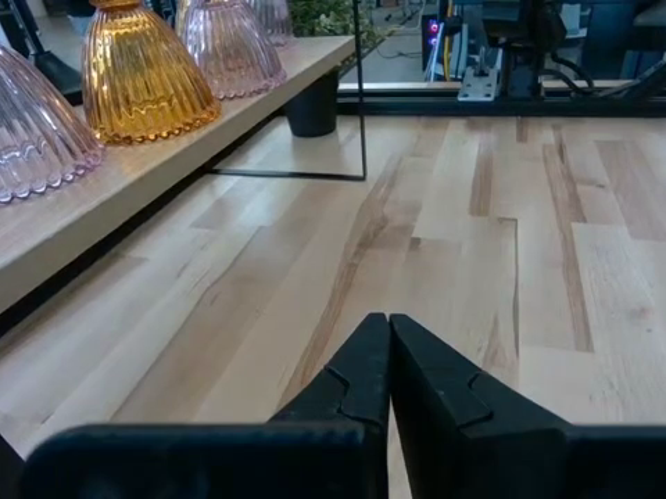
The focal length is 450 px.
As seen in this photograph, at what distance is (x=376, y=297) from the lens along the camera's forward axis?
0.332 metres

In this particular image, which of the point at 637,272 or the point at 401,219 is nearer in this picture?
the point at 637,272

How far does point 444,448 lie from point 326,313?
0.857ft

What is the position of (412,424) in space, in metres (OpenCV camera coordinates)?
(0.014, 0.032, 0.080)

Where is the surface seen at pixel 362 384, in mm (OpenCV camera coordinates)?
(5, 21, 69)

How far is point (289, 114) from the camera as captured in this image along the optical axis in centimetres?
62.3

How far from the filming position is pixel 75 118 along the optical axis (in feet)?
0.636

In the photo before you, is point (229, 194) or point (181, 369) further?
point (229, 194)

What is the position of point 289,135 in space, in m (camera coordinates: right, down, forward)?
(-0.061, -0.161, 0.636)

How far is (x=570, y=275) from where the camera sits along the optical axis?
32.7cm

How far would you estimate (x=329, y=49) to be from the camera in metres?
0.370

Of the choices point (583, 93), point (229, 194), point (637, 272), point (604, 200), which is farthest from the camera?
point (583, 93)

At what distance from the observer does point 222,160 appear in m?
0.589

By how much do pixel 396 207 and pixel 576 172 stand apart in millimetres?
195

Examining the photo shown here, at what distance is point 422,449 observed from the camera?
7.4 cm

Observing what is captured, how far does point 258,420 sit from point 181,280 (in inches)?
6.49

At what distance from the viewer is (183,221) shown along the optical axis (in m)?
0.465

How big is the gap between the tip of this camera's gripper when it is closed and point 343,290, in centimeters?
23.4

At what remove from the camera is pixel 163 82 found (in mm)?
216

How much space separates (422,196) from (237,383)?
0.870ft

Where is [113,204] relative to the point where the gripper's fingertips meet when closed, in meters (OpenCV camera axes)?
(-0.096, -0.037, 0.062)

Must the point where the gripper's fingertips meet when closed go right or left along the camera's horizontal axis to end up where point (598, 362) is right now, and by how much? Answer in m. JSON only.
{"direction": "right", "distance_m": 0.144}

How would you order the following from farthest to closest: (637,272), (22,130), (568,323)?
(637,272), (568,323), (22,130)

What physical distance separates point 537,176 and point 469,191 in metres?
0.078

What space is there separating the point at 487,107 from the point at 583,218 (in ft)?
0.936

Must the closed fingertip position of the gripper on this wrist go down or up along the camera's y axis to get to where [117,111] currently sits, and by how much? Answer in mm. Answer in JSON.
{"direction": "up", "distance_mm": 85}

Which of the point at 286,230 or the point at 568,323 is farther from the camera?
the point at 286,230
